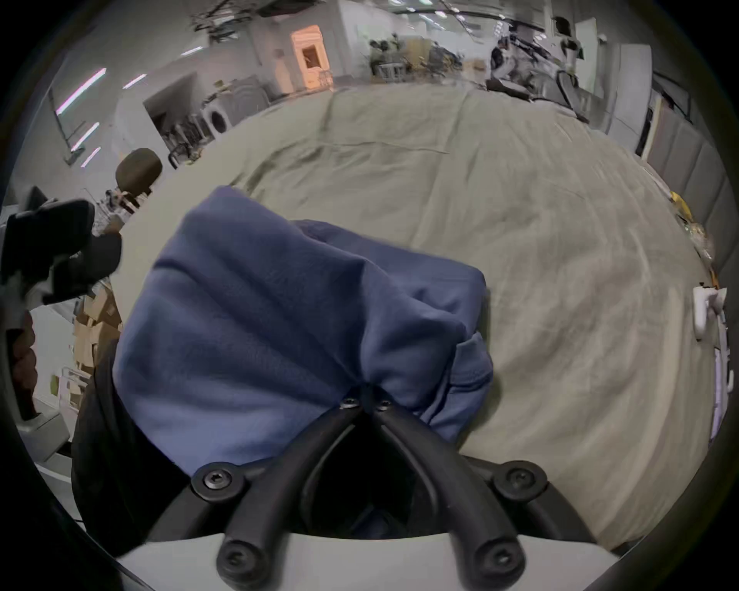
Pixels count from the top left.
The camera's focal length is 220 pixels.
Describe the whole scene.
A black gripper is pinching a piece of blue fabric over a large surface covered with a wrinkled grey-green sheet. A hand holding another device is visible at the left edge. Behind the surface is a bright indoor room with strip lights, a washing machine, an orange-lit doorway and assorted equipment.

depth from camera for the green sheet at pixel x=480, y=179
16.4 centimeters

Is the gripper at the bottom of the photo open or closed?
The gripper's fingertips are closed together.

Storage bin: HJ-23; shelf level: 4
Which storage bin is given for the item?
HJ-23

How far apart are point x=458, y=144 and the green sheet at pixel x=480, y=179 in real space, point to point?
8.2 centimeters

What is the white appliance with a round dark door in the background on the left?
A front-loading washing machine

